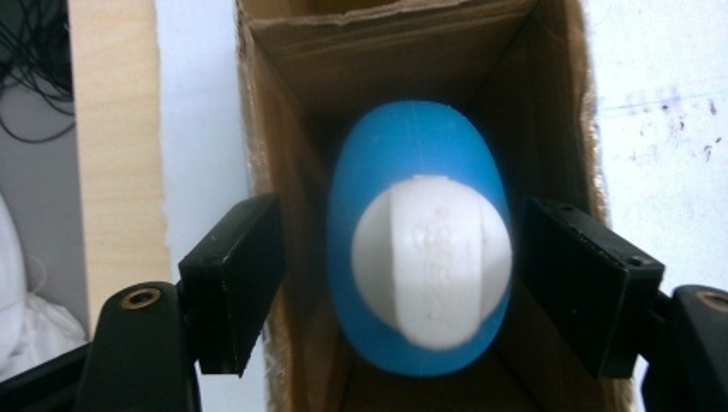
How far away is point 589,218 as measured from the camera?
3.26 inches

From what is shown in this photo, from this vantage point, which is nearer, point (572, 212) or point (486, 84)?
point (572, 212)

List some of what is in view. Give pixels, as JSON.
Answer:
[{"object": "blue bottle", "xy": [412, 163]}, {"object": "white cap", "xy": [430, 261]}]

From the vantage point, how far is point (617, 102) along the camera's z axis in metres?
0.26

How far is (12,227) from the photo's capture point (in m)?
1.01

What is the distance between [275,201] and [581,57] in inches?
3.72

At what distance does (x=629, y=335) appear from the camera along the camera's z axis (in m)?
0.07

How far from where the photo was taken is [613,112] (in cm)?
26.3

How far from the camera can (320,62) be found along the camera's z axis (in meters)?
0.14

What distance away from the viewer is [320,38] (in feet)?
0.40

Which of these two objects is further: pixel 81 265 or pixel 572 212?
pixel 81 265

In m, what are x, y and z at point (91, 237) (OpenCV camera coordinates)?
(-0.227, 0.026, 0.307)

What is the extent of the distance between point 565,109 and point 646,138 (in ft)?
0.67

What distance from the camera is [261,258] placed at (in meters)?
0.09

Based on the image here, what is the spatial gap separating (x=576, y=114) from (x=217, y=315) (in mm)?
107

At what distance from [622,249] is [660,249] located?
241 mm

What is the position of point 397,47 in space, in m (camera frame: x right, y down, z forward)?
(0.012, -0.057, 0.133)

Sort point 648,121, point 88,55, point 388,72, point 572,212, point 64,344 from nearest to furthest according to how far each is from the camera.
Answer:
1. point 572,212
2. point 388,72
3. point 648,121
4. point 88,55
5. point 64,344
